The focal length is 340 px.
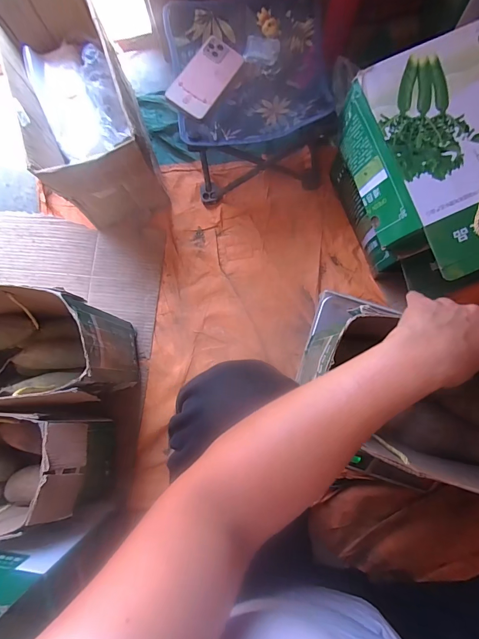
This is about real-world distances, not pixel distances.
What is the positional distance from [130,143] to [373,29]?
2.327 ft

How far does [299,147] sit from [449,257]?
1.460 feet

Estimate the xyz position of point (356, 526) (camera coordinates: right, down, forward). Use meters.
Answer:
(0.241, 0.426, 0.685)

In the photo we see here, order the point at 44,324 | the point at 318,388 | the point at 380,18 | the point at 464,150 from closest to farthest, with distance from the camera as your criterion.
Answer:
the point at 318,388
the point at 464,150
the point at 44,324
the point at 380,18

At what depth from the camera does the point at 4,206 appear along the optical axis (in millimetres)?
828

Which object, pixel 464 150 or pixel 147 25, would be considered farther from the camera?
pixel 147 25

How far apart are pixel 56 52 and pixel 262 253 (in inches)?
22.44

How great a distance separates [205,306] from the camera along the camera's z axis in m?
0.77

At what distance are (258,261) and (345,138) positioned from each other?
29.2cm

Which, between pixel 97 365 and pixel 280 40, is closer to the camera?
pixel 97 365

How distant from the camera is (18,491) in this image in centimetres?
61.1

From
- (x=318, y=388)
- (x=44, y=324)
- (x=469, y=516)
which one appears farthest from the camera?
(x=469, y=516)

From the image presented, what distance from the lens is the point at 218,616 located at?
0.19m

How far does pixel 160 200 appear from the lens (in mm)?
779

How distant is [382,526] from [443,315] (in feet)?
2.00

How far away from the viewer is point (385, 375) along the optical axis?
0.24 m

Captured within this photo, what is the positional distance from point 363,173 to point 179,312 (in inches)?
17.81

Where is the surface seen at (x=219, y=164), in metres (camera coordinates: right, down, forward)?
(-0.047, -0.364, 0.833)

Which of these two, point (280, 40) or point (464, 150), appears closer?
point (464, 150)

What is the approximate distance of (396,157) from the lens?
0.54m

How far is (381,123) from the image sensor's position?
1.781 ft

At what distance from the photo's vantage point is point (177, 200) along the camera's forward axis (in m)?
0.82

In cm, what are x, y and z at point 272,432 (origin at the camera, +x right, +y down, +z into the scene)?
(2.3, 8.2, 24.3)
